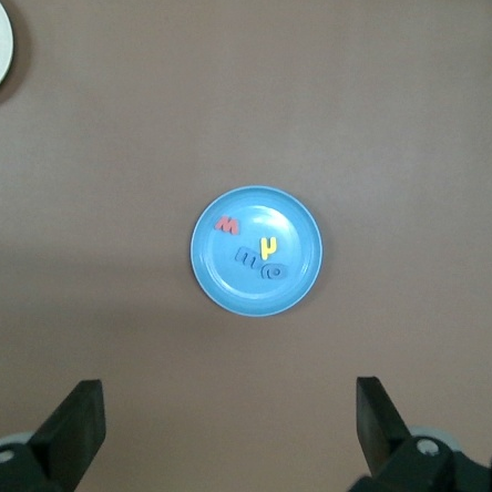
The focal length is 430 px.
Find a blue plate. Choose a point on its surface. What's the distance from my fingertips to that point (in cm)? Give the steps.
Where the fingertips would meet: pixel (231, 383), depth ≈ 16.4 cm
Blue plate: pixel (234, 286), depth ≈ 66.7 cm
Forward = object depth - fingertip depth = 66.7 - 16.4 = 50.3 cm
Right of the fingertips ≈ -2.8 cm
Down from the fingertips ≈ 3.1 cm
Total distance = √(forward² + right² + down²) = √(50.3² + (-2.8)² + 3.1²) = 50.5 cm
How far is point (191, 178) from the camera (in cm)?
67.0
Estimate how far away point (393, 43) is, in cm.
65.8
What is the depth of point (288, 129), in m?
0.67
